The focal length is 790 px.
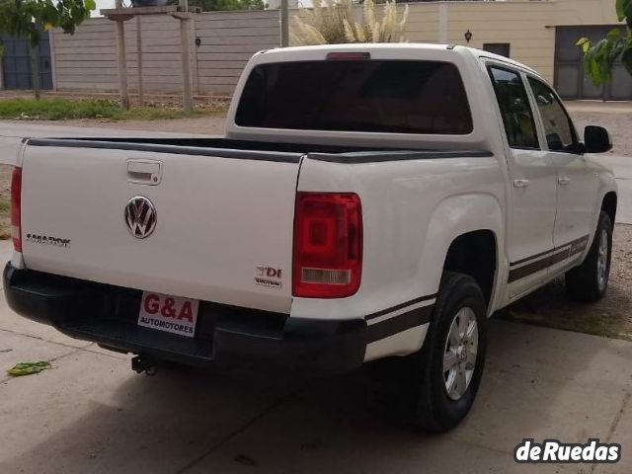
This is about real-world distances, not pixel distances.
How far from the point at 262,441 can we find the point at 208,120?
2071cm

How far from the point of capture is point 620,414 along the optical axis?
4.19 meters

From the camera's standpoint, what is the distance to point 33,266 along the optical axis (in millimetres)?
3896

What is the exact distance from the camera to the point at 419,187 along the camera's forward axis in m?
3.46

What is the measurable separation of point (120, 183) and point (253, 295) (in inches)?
32.6

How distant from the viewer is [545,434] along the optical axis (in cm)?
394

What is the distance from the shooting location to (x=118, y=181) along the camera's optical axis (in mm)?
3500

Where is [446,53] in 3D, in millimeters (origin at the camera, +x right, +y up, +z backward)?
(736, 1031, -4469)

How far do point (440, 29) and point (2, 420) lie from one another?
2745cm

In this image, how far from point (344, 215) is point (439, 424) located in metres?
1.35

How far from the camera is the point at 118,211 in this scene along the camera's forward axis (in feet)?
11.5

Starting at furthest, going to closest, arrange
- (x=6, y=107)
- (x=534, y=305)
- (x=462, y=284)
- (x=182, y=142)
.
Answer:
(x=6, y=107) → (x=534, y=305) → (x=182, y=142) → (x=462, y=284)

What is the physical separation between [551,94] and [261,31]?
25.2m

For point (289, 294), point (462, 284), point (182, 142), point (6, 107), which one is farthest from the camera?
point (6, 107)

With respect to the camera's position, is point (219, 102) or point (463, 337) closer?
point (463, 337)

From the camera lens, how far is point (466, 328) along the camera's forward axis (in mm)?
4070

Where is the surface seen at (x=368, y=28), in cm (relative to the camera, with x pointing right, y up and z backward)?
(168, 665, -2530)

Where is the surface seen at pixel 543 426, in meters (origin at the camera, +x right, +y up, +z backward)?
(1.16, -0.96, -4.04)

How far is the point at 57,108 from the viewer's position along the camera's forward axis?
26.8m

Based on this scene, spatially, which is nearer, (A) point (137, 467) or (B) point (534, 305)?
(A) point (137, 467)

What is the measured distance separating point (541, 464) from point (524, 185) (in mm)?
1644

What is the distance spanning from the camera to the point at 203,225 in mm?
3264

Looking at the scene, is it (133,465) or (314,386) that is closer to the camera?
(133,465)
